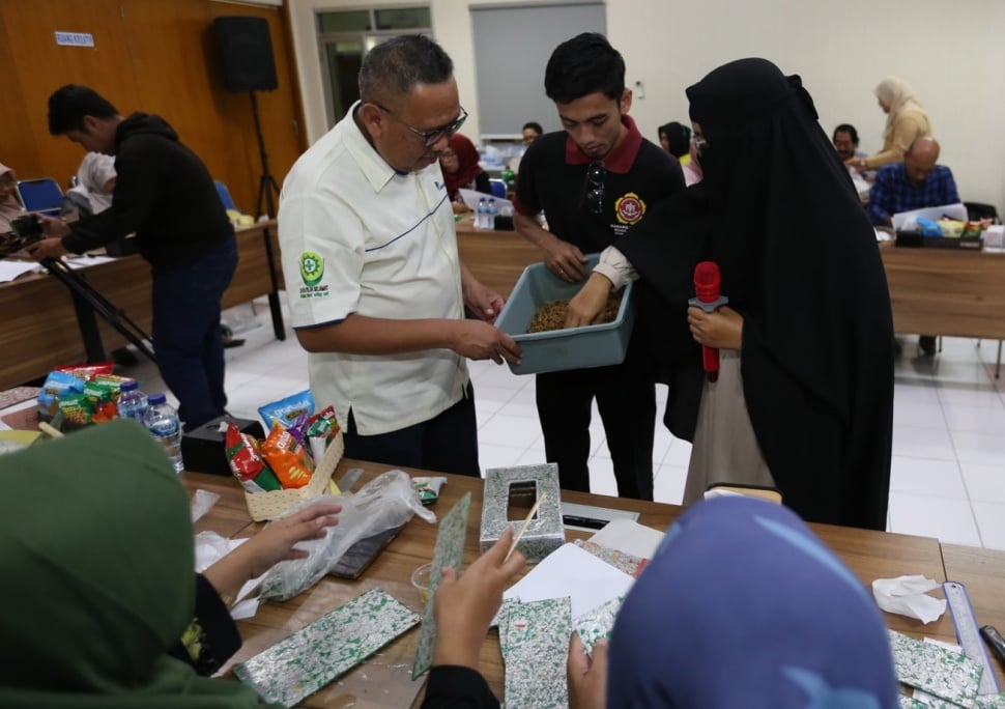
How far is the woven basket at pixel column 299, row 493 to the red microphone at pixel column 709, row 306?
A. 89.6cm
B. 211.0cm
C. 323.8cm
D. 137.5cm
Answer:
A. 89.6cm
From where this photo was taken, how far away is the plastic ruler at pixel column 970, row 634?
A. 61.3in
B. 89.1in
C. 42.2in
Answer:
A. 61.3in
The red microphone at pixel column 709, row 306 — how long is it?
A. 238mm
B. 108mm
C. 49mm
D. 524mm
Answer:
A. 238mm
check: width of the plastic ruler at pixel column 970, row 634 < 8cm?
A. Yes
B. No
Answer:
A. Yes
